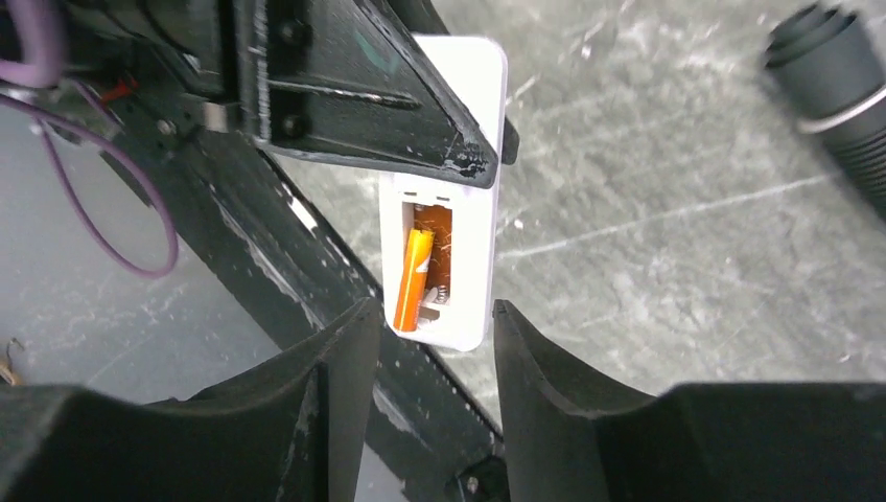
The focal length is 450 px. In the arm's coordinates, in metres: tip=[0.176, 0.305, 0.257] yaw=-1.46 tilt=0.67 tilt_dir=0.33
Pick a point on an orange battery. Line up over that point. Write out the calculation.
Orange battery: pixel (419, 245)
Spot straight below the gripper: (453, 275)
Offset right in the image ≈ -0.014 m
Offset up in the image ≈ 0.012 m
Image right, in the arm's axes = (cos(yaw), sin(yaw)) = (cos(-1.46), sin(-1.46)) = (0.111, -0.994)
Image up, in the arm's axes = (-sin(yaw), cos(yaw)) = (0.994, 0.111)
Move = offset right × image right + offset up × image up = -0.014 × (0.111, -0.994) + 0.012 × (0.994, 0.111) = (0.010, 0.015) m
New position = tip + move = (0.176, 0.305) + (0.010, 0.015) = (0.186, 0.320) m
Distance to move = √(0.010² + 0.015²) = 0.018 m
Lined up to begin with (within 0.02 m)? 0.018 < 0.02, so yes
